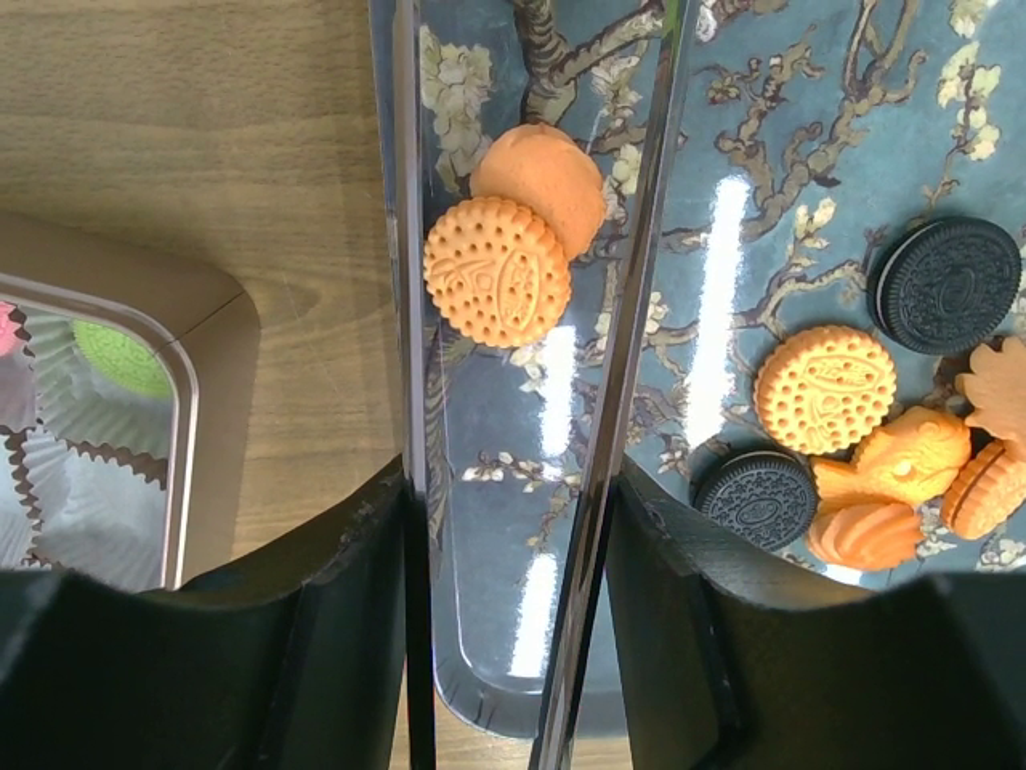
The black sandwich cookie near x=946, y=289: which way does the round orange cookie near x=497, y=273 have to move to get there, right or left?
right

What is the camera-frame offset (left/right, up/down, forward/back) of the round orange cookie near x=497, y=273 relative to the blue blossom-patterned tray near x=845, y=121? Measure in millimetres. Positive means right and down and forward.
-109, +49, -4

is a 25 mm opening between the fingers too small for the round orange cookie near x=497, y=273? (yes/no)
Yes.

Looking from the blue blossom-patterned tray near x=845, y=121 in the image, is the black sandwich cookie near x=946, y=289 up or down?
down

